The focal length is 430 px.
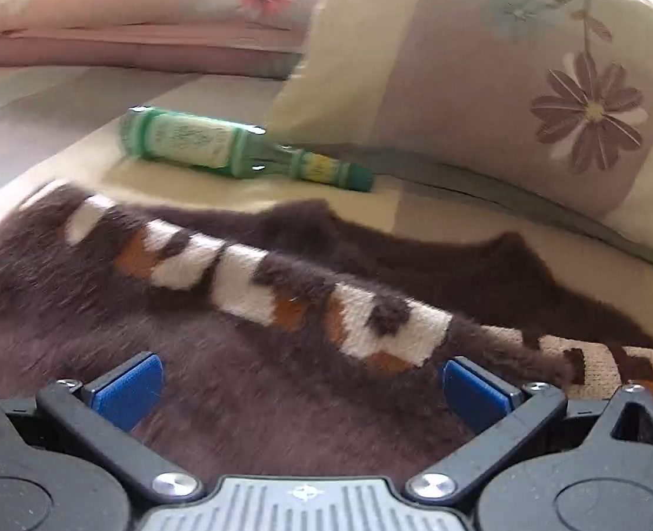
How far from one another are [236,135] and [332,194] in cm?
10.1

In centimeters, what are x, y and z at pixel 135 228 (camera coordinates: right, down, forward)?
(-11.1, -2.1, 23.7)

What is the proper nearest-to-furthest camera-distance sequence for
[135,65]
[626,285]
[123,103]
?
[626,285] → [123,103] → [135,65]

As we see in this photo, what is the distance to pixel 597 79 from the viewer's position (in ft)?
0.99

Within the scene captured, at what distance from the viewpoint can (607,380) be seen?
18.4cm

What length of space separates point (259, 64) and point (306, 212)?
0.46m

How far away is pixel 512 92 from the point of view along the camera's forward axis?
332mm

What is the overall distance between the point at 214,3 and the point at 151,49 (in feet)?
0.55

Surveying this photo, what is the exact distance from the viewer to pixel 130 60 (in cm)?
68.1

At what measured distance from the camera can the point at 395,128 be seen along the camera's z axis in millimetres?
381

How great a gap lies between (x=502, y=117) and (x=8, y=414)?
385 mm

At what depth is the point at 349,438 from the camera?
0.517 ft

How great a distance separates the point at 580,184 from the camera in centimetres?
34.2

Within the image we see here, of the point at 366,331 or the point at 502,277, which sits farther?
the point at 502,277

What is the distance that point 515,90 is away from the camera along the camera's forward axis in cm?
33.1

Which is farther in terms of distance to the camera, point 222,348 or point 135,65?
point 135,65

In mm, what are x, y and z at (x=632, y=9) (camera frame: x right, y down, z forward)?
(307, -248, 296)

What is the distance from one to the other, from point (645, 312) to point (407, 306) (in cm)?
22.1

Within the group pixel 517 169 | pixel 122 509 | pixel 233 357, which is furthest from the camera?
pixel 517 169

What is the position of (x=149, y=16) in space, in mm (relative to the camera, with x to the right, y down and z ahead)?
(-300, -429, 619)

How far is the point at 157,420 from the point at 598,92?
15.64 inches

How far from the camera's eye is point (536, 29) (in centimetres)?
31.5

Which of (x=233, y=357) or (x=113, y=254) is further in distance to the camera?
(x=113, y=254)
